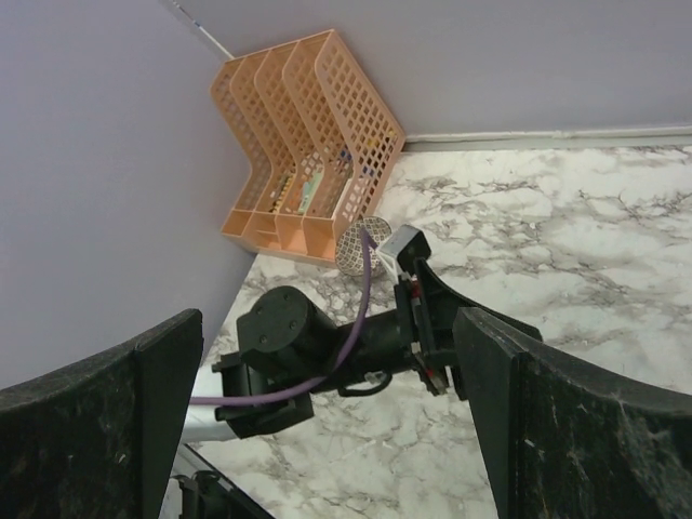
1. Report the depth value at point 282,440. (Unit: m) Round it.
~0.72 metres
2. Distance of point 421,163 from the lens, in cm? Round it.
~84 centimetres
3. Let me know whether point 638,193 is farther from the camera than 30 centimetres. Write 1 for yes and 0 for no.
1
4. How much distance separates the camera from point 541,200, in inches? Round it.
~26 inches
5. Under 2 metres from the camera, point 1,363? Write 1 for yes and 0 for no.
1
